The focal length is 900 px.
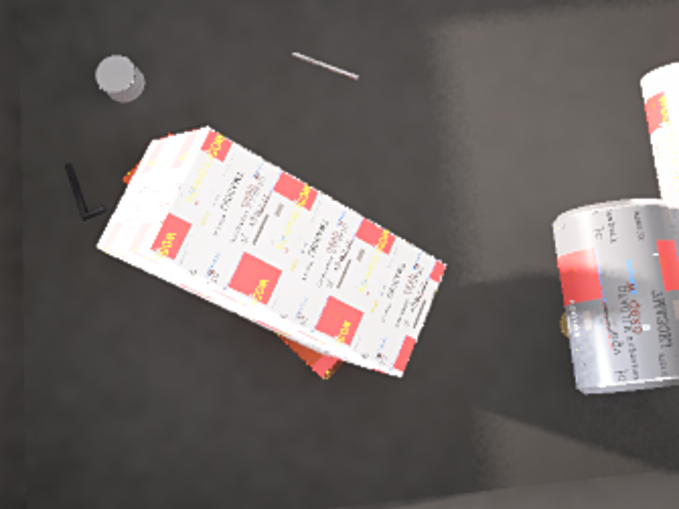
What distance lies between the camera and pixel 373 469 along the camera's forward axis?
22.99 inches

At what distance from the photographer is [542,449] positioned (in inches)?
22.67

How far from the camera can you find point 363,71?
2.043ft

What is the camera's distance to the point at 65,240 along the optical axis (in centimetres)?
62.5

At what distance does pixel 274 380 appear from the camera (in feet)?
1.962

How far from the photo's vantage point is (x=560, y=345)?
0.584m

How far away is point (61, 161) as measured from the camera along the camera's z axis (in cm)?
63.3

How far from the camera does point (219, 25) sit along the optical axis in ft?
2.091

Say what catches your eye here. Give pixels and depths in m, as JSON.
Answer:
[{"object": "box", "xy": [274, 250], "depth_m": 0.443}]
